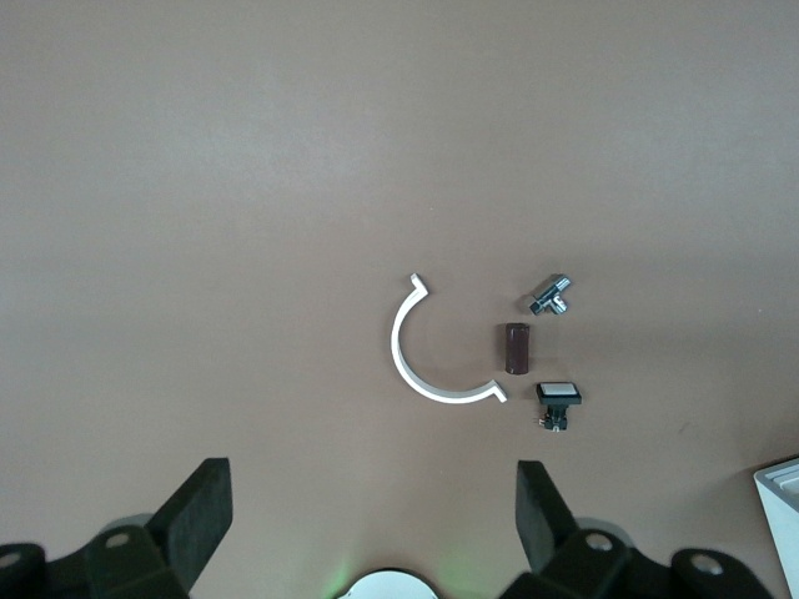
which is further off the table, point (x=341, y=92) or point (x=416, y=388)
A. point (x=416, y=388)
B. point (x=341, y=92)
A

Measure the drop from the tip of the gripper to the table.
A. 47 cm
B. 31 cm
A

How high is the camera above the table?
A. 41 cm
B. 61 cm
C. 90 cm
B

